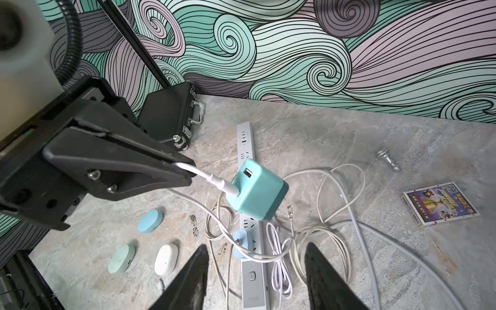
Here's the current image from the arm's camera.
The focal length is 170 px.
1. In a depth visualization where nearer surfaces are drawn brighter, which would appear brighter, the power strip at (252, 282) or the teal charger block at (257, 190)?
The teal charger block
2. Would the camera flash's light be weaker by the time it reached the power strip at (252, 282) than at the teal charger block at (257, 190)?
Yes
